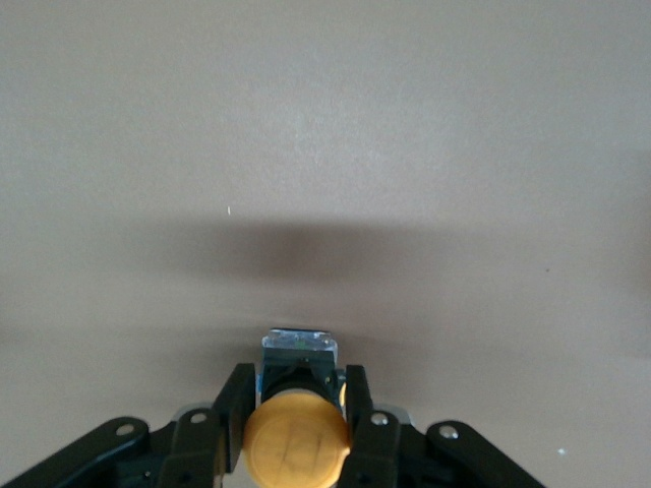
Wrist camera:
From where the picture was taken, the yellow button at (x=297, y=442) is about 132 millimeters away.
As the crow flies, the yellow button at (x=297, y=442) to the surface at (x=532, y=437) is 159 millimeters.
Judging by eye, the surface at (x=533, y=161) is 201 millimeters from the camera.
In camera coordinates, the surface at (x=532, y=437) has a depth of 220 millimeters.
Measured from the camera, the surface at (x=153, y=394) is 215 millimeters away.
The camera is separated from the surface at (x=265, y=72) by 195 millimeters.
Along the camera's viewing axis, the surface at (x=195, y=382) is 214 millimeters out.
The direct distance between the surface at (x=195, y=382) and the surface at (x=533, y=161) works out to 214 millimeters.
